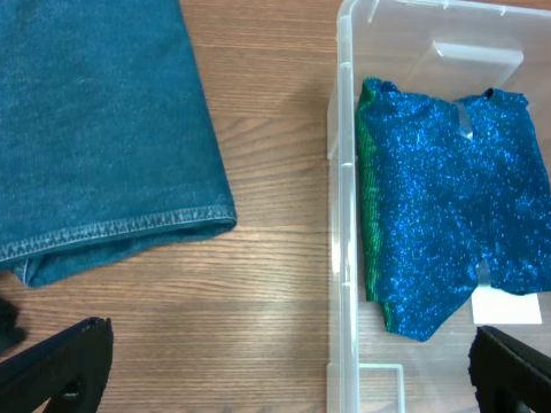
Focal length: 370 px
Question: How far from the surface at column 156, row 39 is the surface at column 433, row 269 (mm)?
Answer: 346

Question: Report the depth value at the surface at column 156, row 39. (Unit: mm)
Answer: 375

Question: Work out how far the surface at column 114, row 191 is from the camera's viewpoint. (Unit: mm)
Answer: 316

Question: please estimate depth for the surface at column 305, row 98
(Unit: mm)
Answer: 420

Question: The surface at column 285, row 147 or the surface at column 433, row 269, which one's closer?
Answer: surface at column 433, row 269

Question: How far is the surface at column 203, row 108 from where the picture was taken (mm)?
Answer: 369

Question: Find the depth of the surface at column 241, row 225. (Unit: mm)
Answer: 374

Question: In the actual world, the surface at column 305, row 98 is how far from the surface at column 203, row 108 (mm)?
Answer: 119

